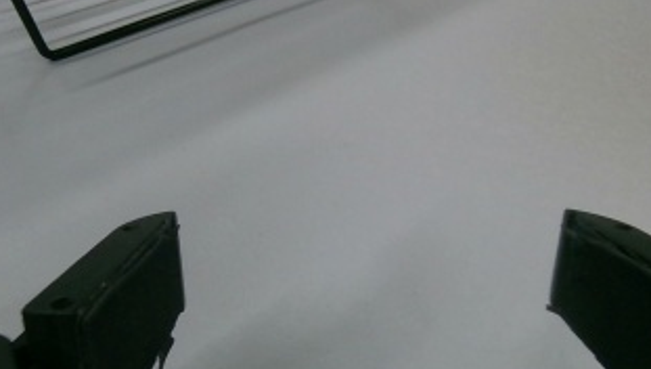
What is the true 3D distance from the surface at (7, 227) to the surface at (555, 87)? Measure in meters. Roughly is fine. Approximately 0.23 meters
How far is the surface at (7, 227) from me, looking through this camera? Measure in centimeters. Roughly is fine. Approximately 15 centimeters
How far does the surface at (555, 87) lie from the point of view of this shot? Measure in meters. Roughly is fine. Approximately 0.22 meters
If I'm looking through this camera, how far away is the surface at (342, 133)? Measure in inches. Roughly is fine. Approximately 7 inches
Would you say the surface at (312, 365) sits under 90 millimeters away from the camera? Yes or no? No
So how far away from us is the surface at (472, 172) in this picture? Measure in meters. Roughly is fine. Approximately 0.18 meters
